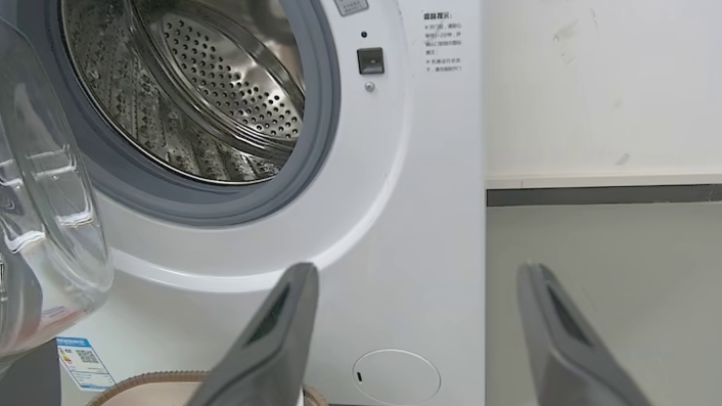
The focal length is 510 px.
The straight-line distance between the surface at (x=669, y=281) and the surface at (x=116, y=144) is 34 in.
The camera is separated from the surface at (x=669, y=281) by 33 in.
The camera is separated from the surface at (x=282, y=3) by 18 in.
